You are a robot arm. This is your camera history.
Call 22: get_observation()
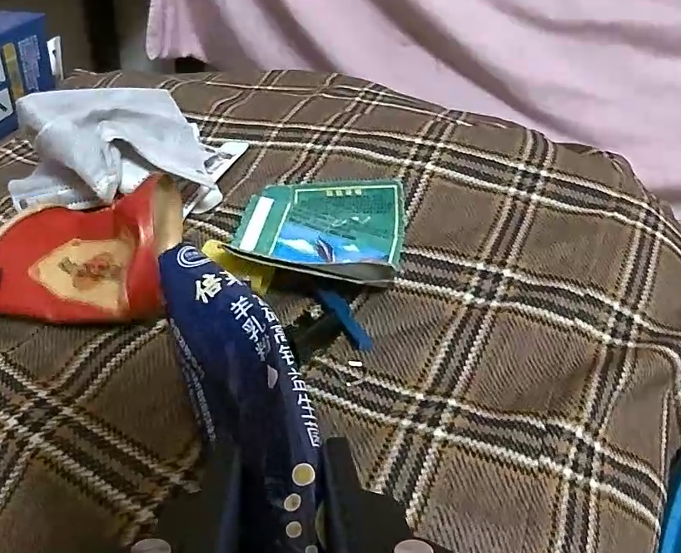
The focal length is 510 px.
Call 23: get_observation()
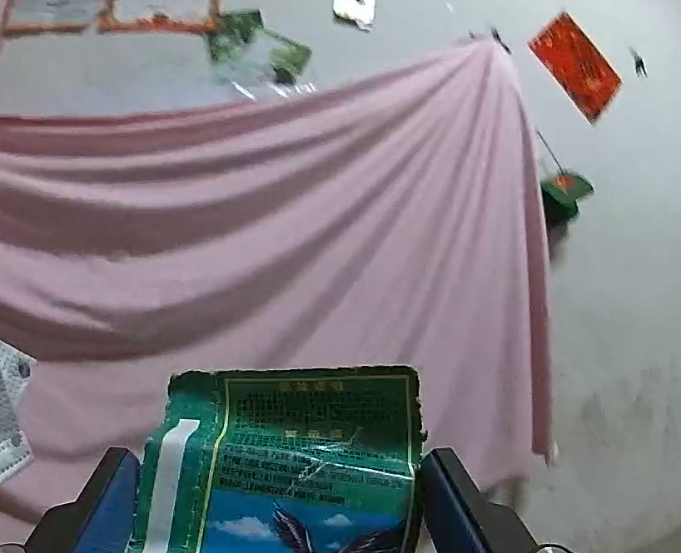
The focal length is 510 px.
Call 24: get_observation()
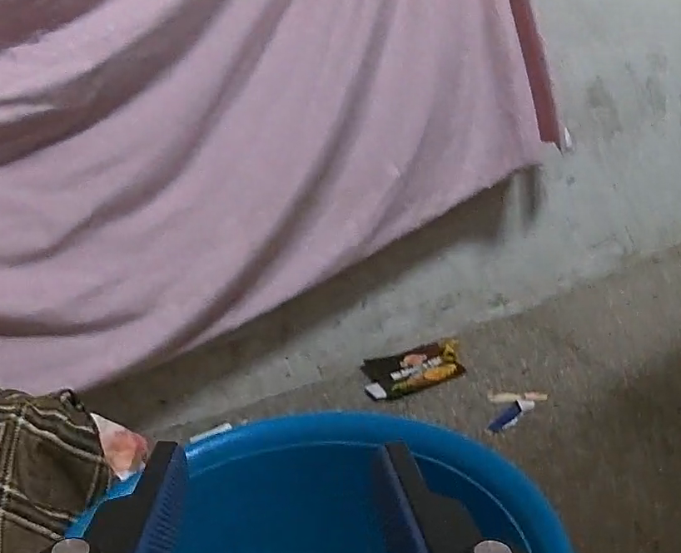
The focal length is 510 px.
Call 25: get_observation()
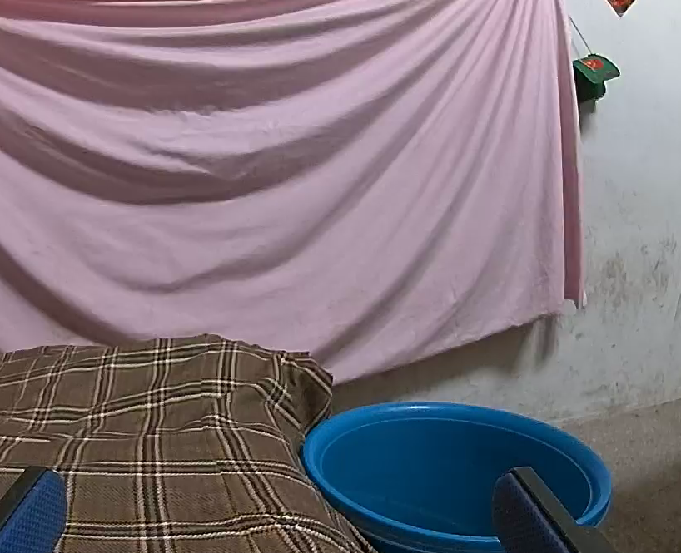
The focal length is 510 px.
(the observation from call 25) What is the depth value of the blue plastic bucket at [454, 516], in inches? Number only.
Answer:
20.1
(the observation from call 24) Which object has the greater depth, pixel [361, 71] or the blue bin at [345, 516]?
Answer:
pixel [361, 71]
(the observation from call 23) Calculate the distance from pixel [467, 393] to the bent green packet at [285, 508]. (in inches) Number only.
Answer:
40.7
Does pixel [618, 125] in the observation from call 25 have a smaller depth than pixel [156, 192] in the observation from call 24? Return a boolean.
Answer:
false
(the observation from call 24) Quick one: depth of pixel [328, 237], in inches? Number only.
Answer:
37.4
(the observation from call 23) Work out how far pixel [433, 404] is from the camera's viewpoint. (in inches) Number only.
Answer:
41.2
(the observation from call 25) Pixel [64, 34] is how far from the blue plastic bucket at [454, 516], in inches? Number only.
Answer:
44.7
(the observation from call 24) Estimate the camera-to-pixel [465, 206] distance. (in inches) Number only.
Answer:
44.0
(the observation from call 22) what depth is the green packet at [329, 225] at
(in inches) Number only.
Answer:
7.8
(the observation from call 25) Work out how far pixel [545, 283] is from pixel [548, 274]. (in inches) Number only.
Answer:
0.9
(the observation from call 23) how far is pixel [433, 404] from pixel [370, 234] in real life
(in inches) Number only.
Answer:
15.0
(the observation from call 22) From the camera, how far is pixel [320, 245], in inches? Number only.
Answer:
7.5
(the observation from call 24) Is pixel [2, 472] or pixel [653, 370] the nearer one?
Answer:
pixel [2, 472]
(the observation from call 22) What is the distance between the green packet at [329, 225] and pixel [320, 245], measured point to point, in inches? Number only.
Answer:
0.5
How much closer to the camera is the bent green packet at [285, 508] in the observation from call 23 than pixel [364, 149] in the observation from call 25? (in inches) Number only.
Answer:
41.4
